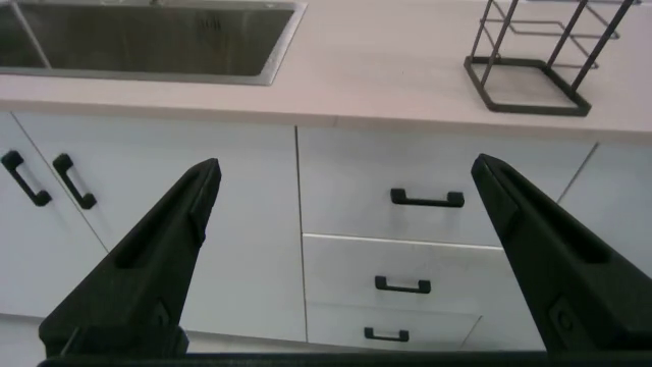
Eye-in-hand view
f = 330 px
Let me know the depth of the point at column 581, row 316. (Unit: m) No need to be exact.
0.08 meters

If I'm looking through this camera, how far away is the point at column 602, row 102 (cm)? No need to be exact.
40 centimeters

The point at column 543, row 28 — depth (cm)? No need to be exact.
66 centimeters

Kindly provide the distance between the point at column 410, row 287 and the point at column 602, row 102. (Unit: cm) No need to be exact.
38 centimeters

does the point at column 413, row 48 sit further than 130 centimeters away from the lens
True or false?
false

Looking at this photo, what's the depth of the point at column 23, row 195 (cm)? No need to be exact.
52 centimeters

